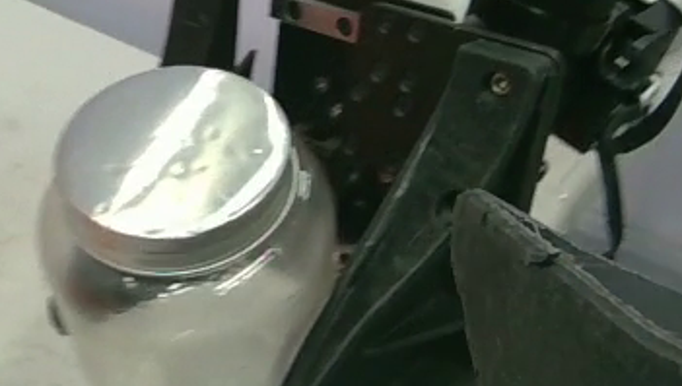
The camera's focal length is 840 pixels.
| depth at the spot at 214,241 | 0.170 m. |
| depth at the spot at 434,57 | 0.241 m. |
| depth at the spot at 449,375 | 0.248 m. |
